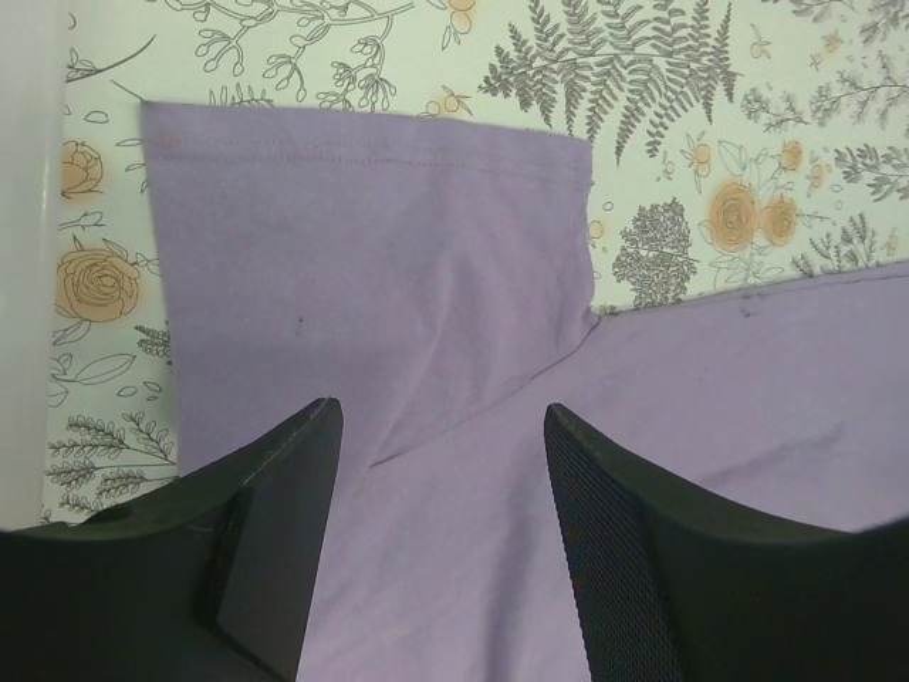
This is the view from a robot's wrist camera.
What is the current distance between the fingertips and the fabric near (769,394)? No need to be exact. Answer in a sentence.
The separation between the fingertips and the fabric near (769,394) measures 29 cm.
